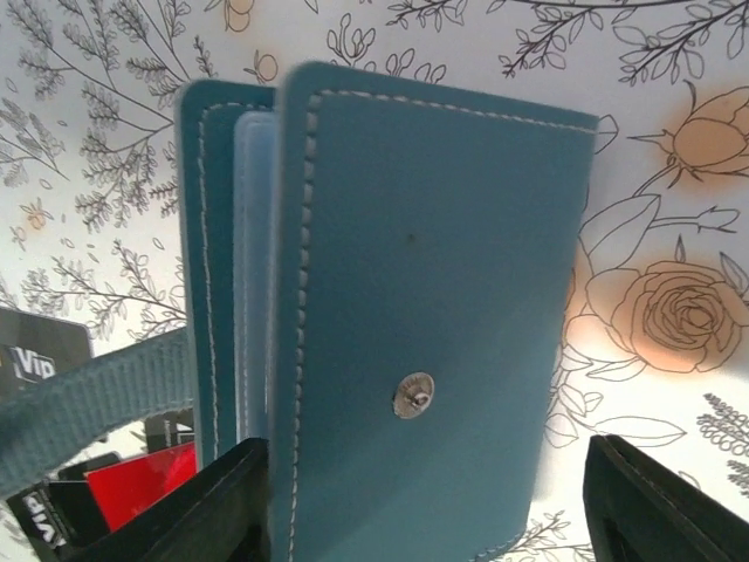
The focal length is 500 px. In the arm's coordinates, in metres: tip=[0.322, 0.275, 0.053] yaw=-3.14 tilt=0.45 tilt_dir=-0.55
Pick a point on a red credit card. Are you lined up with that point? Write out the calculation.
Red credit card: at (128, 485)
Where the gripper would land: (450, 449)
Offset right in the picture ≈ -0.164 m
Offset up in the picture ≈ -0.074 m
Picture right, in the arm's axes = (cos(yaw), sin(yaw)) = (cos(-3.14), sin(-3.14)) = (-1.000, -0.002)
Picture up, in the arm's axes = (-sin(yaw), cos(yaw)) = (0.002, -1.000)
Move = offset right × picture right + offset up × picture up = -0.164 × (-1.000, -0.002) + (-0.074) × (0.002, -1.000) = (0.164, 0.074) m
New position = tip + move = (0.322, 0.275) + (0.164, 0.074) = (0.486, 0.349) m
Distance to move = √(0.164² + 0.074²) = 0.180 m
Lined up (within 0.02 m)? 0.180 ≥ 0.02, so no
